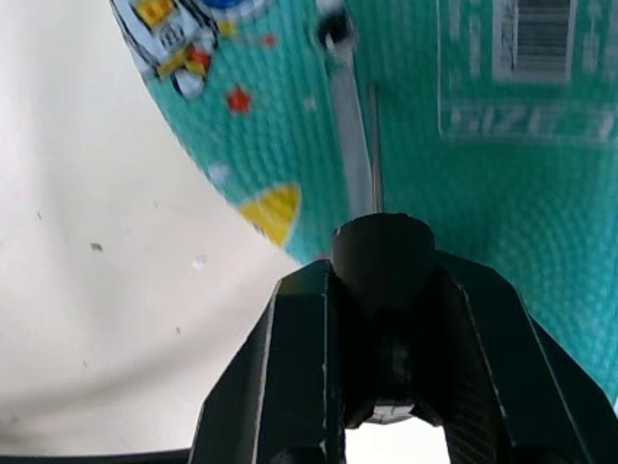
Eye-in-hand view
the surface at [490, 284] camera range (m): 0.083
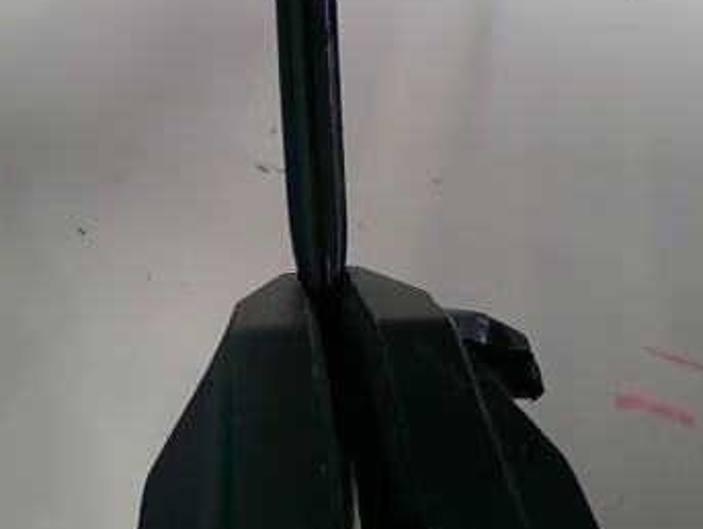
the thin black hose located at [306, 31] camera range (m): 0.083
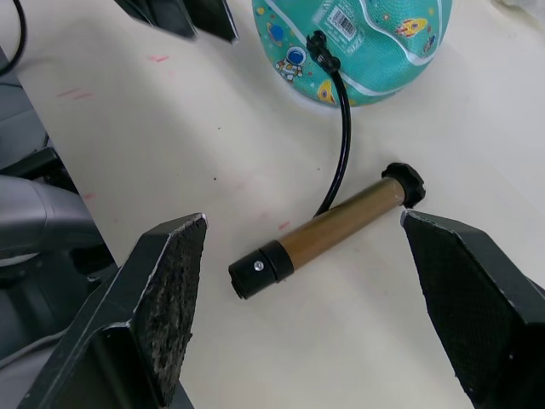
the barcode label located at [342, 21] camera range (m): 0.287
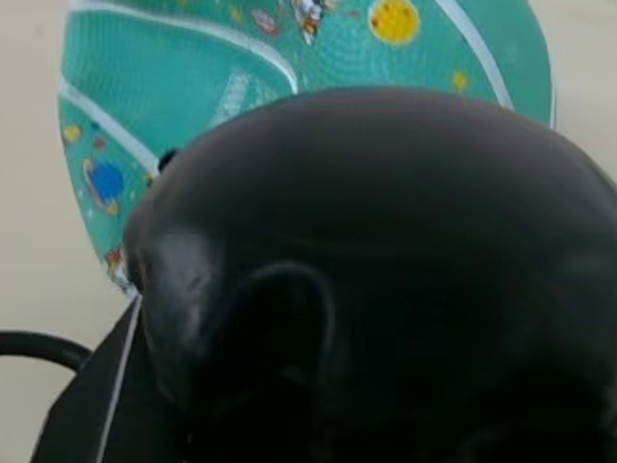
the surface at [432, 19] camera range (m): 0.195
